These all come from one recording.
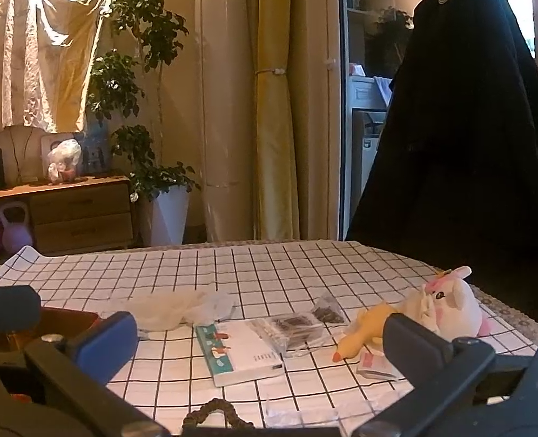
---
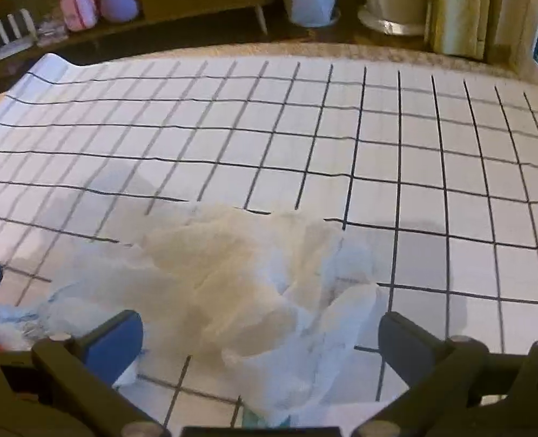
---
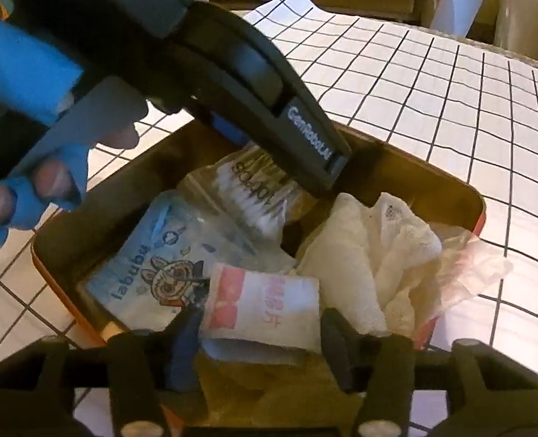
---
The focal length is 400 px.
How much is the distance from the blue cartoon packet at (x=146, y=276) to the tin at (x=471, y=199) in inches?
7.4 inches
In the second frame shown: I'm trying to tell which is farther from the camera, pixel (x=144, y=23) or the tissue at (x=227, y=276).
Pixel (x=144, y=23)
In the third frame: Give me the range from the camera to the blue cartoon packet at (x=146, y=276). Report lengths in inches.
8.7 inches
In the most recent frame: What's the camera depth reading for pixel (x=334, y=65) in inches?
17.1 inches
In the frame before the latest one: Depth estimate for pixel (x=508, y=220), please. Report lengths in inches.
10.8 inches
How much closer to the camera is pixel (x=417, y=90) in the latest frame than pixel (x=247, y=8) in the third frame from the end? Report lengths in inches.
55.8 inches
